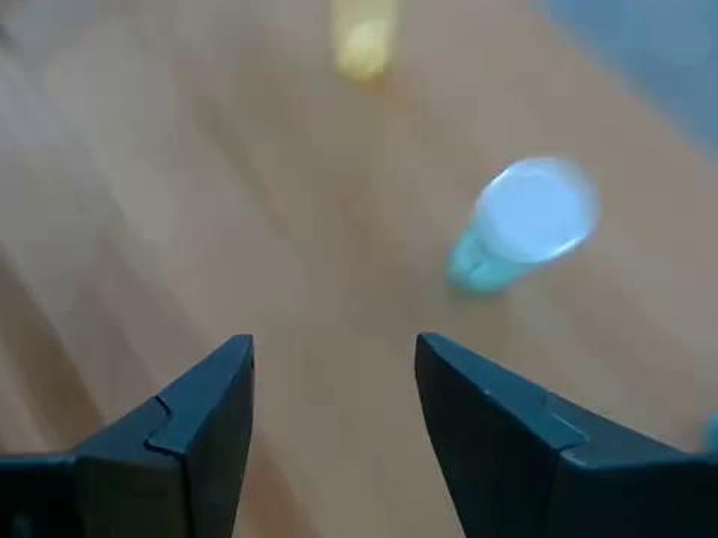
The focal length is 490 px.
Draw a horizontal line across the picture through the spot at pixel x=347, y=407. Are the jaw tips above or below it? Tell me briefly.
In the picture, the jaw tips are above the spot at pixel x=347, y=407.
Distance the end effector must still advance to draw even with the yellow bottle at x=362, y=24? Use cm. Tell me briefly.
The yellow bottle at x=362, y=24: 13 centimeters.
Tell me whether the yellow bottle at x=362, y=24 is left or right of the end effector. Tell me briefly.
Right.
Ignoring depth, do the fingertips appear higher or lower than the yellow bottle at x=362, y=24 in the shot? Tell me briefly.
The fingertips are lower in the shot.
